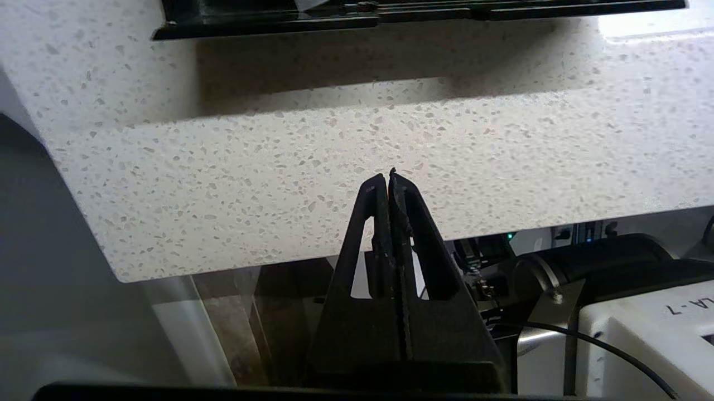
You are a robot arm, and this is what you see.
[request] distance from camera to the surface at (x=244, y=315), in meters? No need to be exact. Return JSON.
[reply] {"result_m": 0.64}
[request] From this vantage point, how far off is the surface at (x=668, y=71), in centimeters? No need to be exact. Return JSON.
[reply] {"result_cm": 22}
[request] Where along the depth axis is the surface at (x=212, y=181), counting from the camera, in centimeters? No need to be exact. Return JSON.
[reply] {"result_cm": 23}
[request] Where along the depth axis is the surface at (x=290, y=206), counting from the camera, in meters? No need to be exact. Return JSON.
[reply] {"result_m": 0.24}
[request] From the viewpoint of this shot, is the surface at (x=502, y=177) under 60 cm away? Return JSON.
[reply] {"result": true}
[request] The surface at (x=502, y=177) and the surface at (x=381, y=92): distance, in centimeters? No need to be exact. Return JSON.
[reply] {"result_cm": 10}
